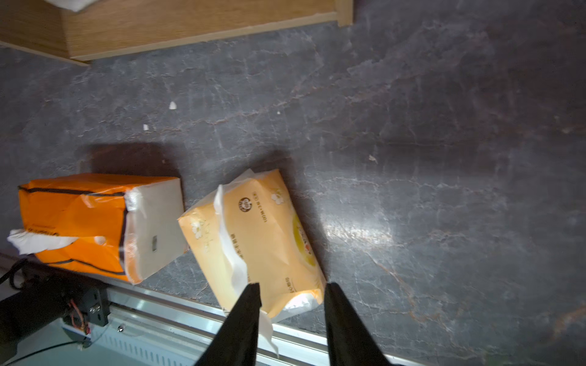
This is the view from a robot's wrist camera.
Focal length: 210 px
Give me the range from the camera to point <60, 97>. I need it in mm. 282
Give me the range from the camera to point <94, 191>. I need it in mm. 195
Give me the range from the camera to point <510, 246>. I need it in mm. 165
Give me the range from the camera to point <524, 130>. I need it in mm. 150
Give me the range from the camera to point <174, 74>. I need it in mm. 224
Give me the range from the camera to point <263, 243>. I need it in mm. 165
